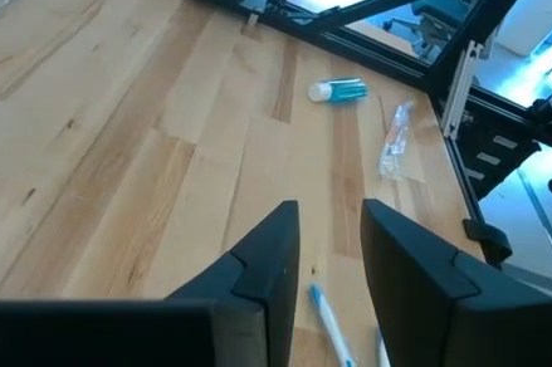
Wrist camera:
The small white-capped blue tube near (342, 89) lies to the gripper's right.
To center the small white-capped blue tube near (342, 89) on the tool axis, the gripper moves 5 cm to the right and 6 cm down.
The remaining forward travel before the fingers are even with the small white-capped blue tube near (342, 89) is 42 cm.
